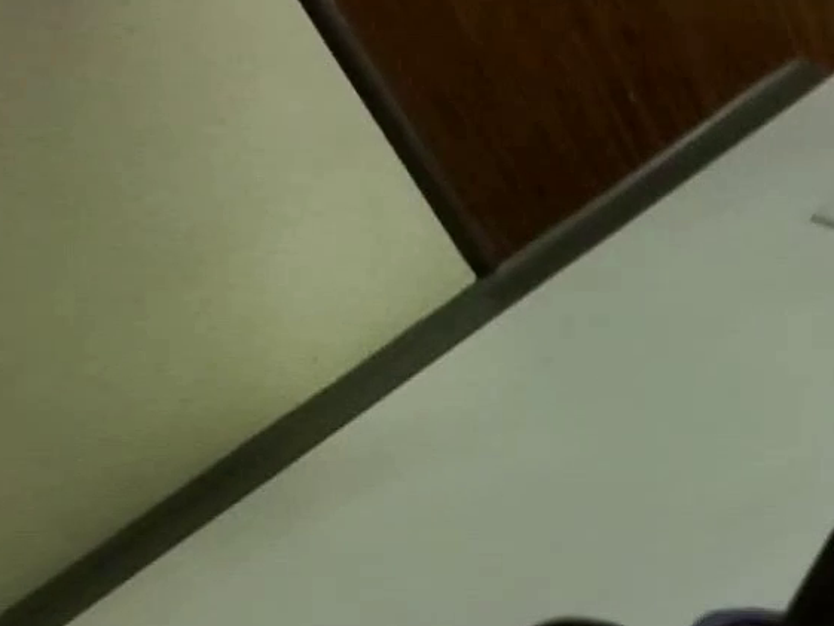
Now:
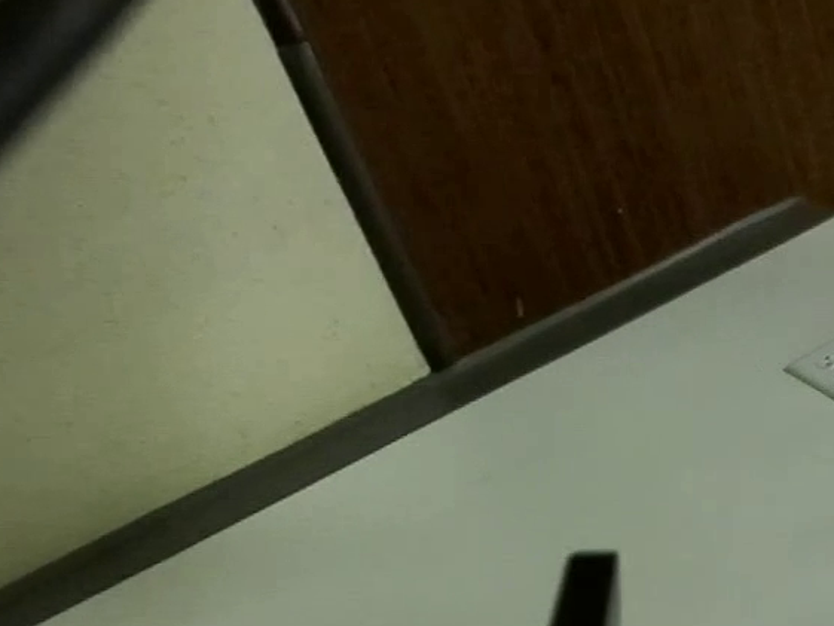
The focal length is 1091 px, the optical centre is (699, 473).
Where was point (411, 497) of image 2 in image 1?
[481, 387]
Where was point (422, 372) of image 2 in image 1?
[469, 280]
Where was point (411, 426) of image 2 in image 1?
[468, 329]
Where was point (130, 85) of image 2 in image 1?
[159, 36]
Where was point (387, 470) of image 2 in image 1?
[454, 369]
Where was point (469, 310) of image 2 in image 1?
[503, 213]
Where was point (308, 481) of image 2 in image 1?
[382, 390]
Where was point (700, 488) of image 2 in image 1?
[750, 334]
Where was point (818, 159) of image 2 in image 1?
[815, 19]
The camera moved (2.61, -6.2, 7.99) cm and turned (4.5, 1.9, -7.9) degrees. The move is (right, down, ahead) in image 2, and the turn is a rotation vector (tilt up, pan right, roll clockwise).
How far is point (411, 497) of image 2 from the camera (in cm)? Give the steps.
Same point in image 1: (481, 387)
Lens distortion: small
With the camera's turn undone = (481, 387) rotated by (-4.5, -1.9, 7.9) degrees = (452, 441)
Parallax in y = 441 - 497 = -56 px
Pixels from centre = 441 - 473 = -32 px
Depth = (focal length · move down - pixels from centre · move ahead) / parallax = (1091 · (-6.2) - (-32) · 7.99) / (-56) = (-6764.2 - (-255.68)) / (-56) = -6508.52 / (-56) = 116.2 cm
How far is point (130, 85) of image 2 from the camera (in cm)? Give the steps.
Same point in image 1: (159, 36)
Lens distortion: small
With the camera's turn undone = (159, 36) rotated by (-4.5, -1.9, 7.9) degrees = (190, 56)
Parallax in x = 190 - 130 = 60 px
Pixels from centre = 190 - 699 = -509 px
Depth = (focal length · move right - pixels from centre · move ahead) / parallax = (1091 · 2.61 - (-509) · 7.99) / 60 = (2847.51 - (-4066.91)) / 60 = 6914.42 / 60 = 115.2 cm
